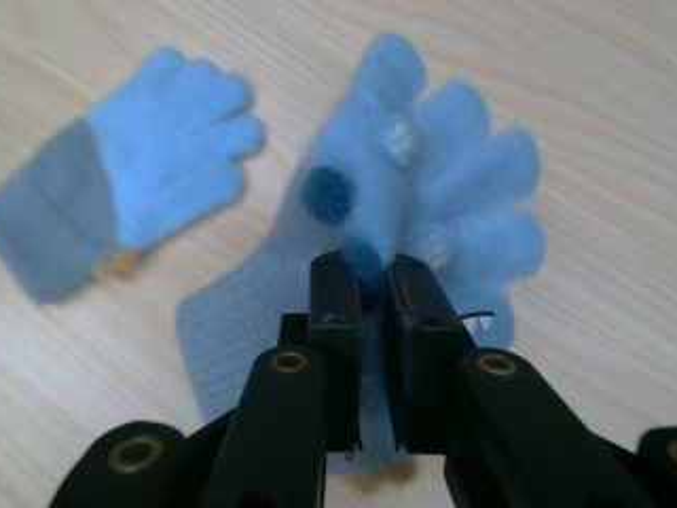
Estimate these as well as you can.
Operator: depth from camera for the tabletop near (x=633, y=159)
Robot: About 234 millimeters
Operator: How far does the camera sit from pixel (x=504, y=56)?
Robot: About 244 millimeters
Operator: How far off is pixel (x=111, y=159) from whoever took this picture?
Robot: About 207 millimeters
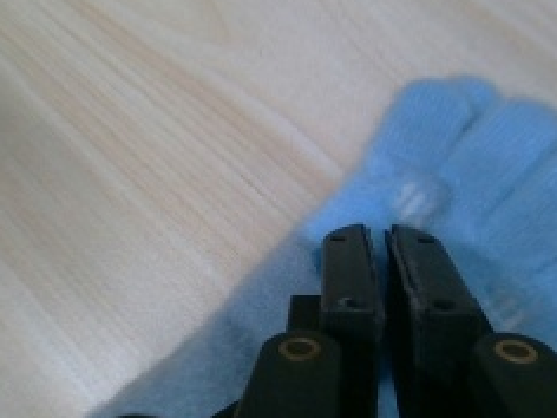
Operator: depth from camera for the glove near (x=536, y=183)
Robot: About 94 millimeters
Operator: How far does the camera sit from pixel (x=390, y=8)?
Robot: About 145 millimeters
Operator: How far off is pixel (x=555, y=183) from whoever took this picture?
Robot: About 93 millimeters
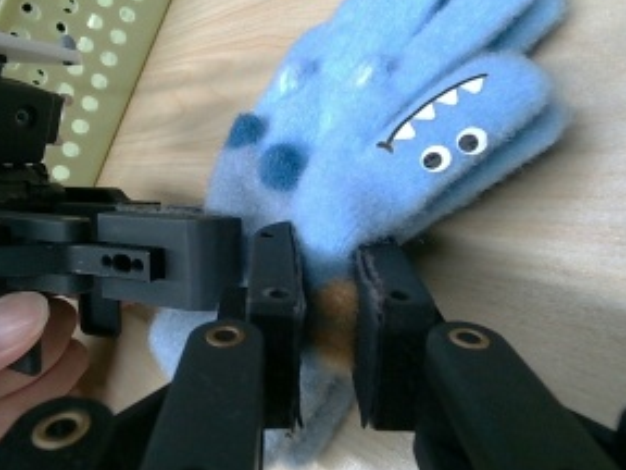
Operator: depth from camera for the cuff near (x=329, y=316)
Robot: About 88 millimeters
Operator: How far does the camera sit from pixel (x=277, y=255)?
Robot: About 86 millimeters
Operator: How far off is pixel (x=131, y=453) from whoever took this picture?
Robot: About 58 millimeters
